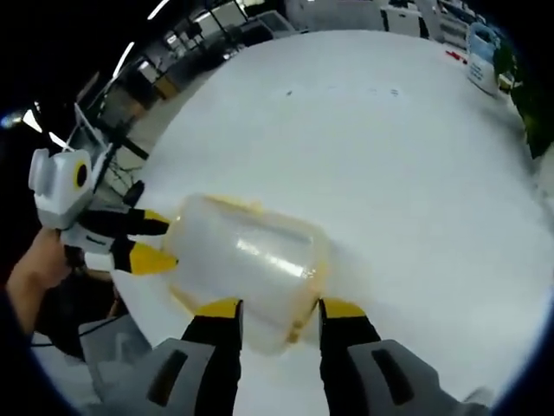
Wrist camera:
How far is it from pixel (375, 114) over to pixel (248, 170), in m?
Looks like 0.224 metres.

Estimate the distance from the camera to pixel (248, 170). [m]
About 0.277 metres from the camera.

how far is pixel (313, 84) from pixel (158, 96) in real life
[m]
Roughly 5.595 metres in a straight line.

Looking at this photo, what's the depth of pixel (375, 114), in m?
The depth is 0.231 metres.

I'd like the distance from the camera to pixel (125, 184). [m]
Looks like 0.750 metres.

Can you tell if pixel (313, 84) is closer to the camera than pixel (384, 133)? True or false?
false

